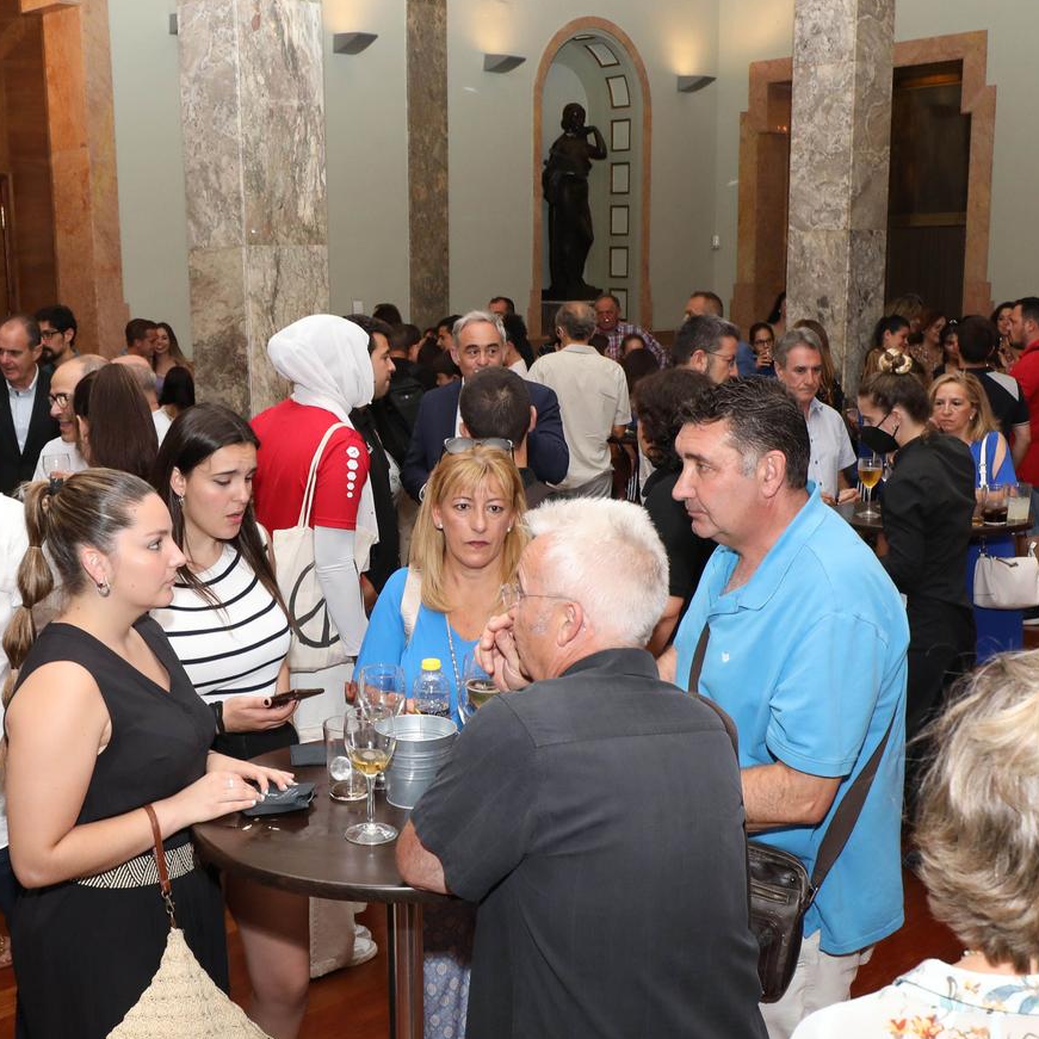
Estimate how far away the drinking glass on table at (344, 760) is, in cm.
227.5
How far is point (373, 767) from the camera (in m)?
2.191
